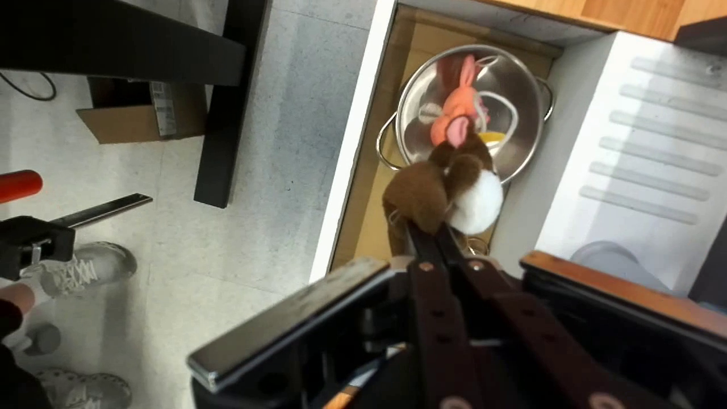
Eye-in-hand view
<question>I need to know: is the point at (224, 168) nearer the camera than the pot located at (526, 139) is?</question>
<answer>No</answer>
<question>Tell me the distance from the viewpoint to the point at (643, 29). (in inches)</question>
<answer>About 10.6 inches.</answer>
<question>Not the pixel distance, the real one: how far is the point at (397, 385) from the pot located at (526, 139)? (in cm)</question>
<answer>31.1 centimeters</answer>
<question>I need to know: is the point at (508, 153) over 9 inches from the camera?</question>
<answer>Yes</answer>
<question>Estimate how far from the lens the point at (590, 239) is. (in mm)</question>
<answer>The depth is 308 millimeters.</answer>
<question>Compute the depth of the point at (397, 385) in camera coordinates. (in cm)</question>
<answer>Somewhere near 8.3 centimeters.</answer>
